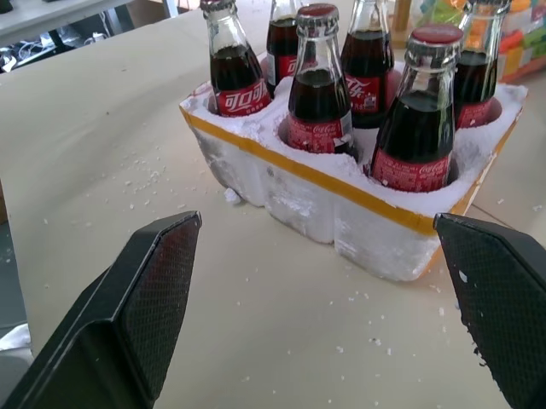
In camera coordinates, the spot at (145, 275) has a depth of 6 centimetres.
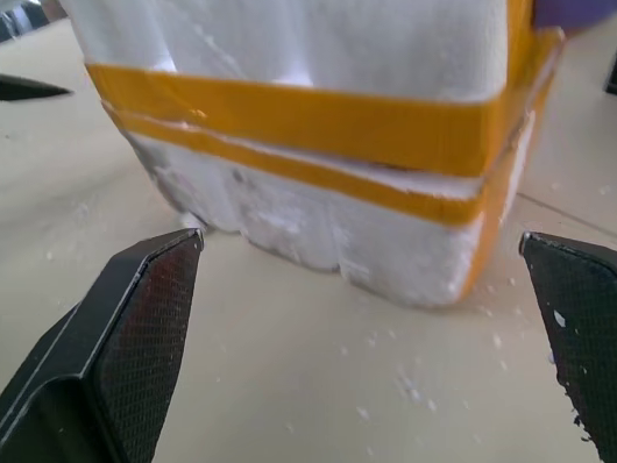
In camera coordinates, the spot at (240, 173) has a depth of 26 centimetres.
